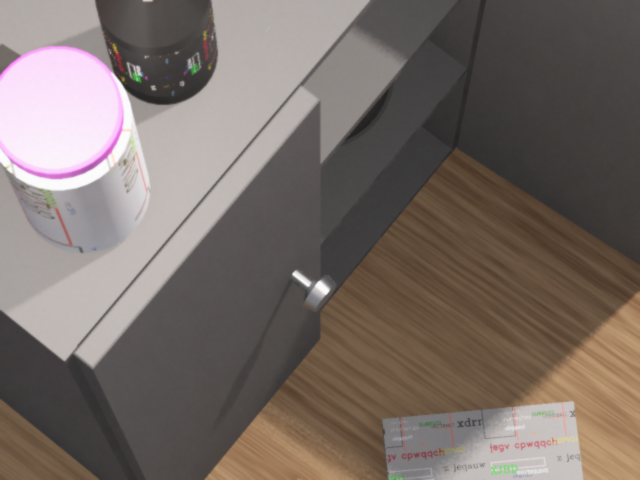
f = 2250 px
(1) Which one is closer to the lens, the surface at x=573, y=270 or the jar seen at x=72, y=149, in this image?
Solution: The jar seen at x=72, y=149.
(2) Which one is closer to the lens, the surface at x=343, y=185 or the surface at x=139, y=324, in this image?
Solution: The surface at x=139, y=324.
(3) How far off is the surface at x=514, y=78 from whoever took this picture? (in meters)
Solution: 1.68 metres.
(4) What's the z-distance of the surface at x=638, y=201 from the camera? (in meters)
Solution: 1.75 metres.
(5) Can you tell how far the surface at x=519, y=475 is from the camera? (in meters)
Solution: 1.83 metres.
